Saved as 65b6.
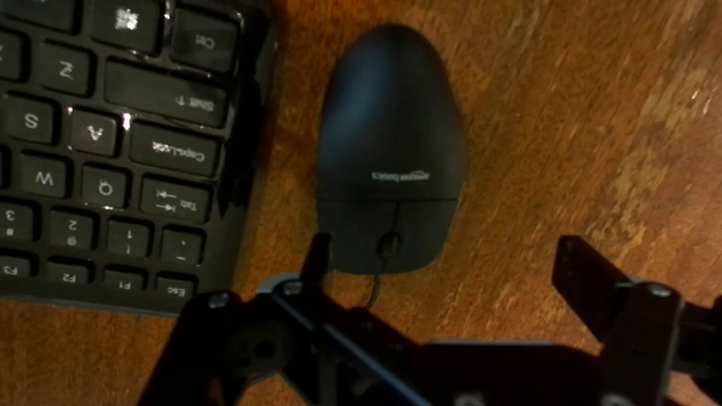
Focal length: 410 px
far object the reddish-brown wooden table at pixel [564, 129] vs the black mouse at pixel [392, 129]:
The reddish-brown wooden table
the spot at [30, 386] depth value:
205 mm
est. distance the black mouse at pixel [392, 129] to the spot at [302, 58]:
47 mm
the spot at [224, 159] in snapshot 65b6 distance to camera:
152 mm
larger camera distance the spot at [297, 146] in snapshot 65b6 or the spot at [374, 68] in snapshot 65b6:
The spot at [297, 146] in snapshot 65b6
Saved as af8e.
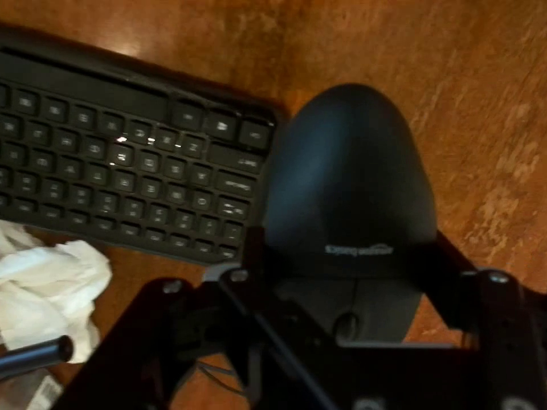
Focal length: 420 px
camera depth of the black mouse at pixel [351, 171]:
132 mm
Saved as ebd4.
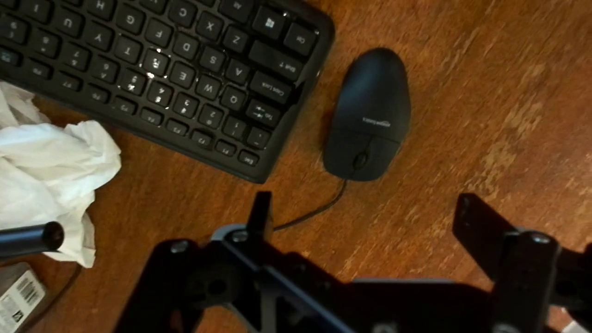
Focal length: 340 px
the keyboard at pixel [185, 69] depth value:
235 mm
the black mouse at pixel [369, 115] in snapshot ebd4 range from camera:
249 mm
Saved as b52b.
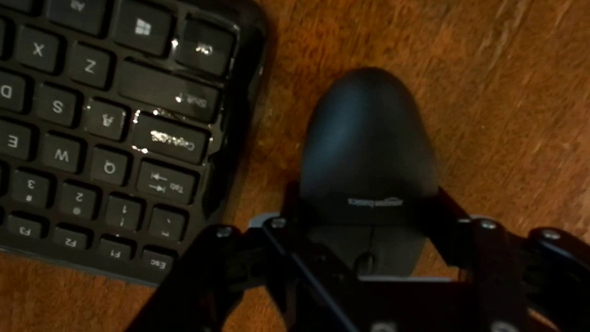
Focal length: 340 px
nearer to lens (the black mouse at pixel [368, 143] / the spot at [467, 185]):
The black mouse at pixel [368, 143]
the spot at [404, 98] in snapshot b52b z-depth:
135 mm
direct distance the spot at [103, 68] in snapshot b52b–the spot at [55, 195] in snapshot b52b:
59 mm
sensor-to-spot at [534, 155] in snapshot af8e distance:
332 mm
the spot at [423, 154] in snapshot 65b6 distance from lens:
153 mm
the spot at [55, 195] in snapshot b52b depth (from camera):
144 mm
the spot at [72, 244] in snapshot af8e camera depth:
323 mm
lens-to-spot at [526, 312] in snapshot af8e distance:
101 mm
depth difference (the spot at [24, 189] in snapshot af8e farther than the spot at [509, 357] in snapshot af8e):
211 mm
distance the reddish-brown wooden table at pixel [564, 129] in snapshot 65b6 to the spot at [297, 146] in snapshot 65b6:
124 mm
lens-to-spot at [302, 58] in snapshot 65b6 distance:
161 mm
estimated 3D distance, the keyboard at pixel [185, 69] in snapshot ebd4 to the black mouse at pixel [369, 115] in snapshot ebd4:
135 mm
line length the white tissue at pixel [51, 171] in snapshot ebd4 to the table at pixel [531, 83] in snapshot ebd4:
392 mm
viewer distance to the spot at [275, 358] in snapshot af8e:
89 mm
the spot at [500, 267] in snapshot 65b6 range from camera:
223 mm
